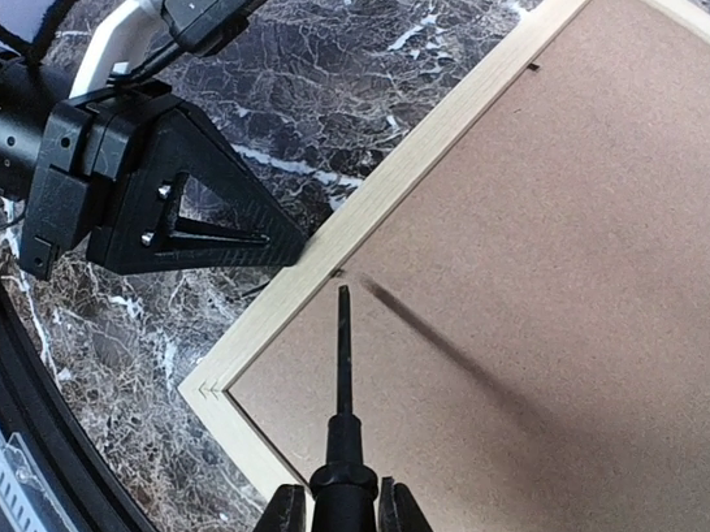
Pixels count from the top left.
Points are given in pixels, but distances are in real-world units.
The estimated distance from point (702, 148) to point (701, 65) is 5.5 centimetres.
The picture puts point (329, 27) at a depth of 25.7 centimetres.
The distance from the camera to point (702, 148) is 16.3 centimetres.
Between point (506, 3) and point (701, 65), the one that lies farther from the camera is point (506, 3).
